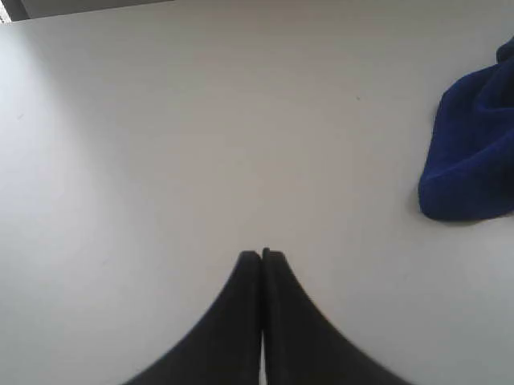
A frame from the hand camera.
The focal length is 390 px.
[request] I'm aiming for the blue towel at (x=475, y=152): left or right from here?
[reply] My answer: right.
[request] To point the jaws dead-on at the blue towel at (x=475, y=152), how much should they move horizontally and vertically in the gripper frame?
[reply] It's 17.3 cm right and 2.3 cm down.
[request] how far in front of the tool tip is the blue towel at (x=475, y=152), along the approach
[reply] Looks like 20.3 cm.
